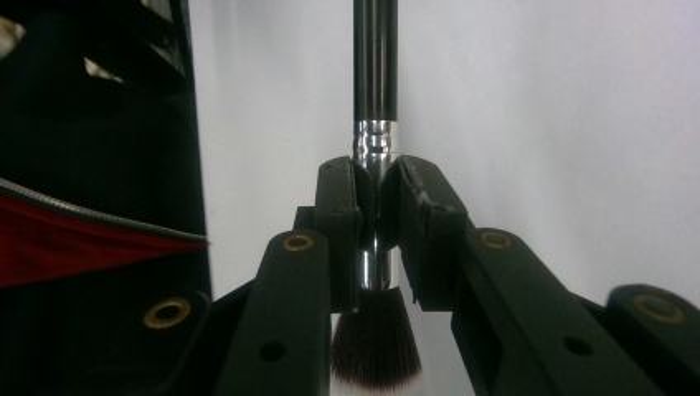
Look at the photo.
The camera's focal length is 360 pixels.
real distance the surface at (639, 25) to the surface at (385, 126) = 12 centimetres.
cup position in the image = No cup in this image.
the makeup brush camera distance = 11 centimetres.
